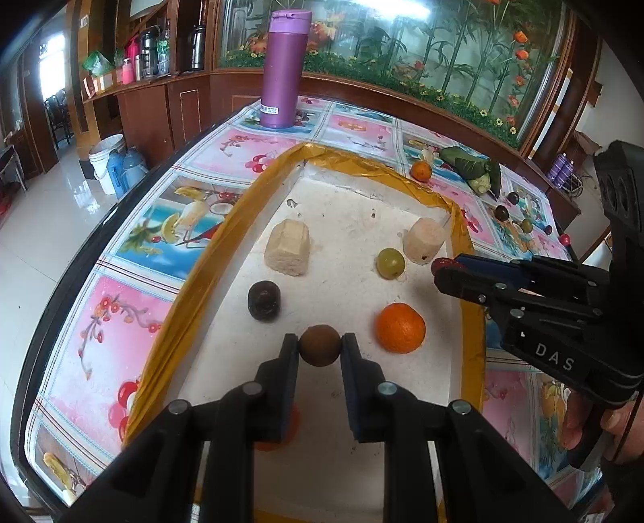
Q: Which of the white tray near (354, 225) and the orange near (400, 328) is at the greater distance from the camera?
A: Between the white tray near (354, 225) and the orange near (400, 328), the object deeper in the scene is the white tray.
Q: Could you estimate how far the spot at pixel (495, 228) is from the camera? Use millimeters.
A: The depth of the spot at pixel (495, 228) is 303 mm.
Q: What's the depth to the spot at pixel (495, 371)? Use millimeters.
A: In camera coordinates, the spot at pixel (495, 371) has a depth of 169 mm.
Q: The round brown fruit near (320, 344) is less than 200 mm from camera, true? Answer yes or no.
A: yes
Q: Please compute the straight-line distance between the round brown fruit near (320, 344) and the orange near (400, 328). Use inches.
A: Measured in 3D, the distance from the round brown fruit near (320, 344) to the orange near (400, 328) is 2.4 in.
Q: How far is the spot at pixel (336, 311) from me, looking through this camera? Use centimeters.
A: The spot at pixel (336, 311) lies at roughly 17.9 cm from the camera.
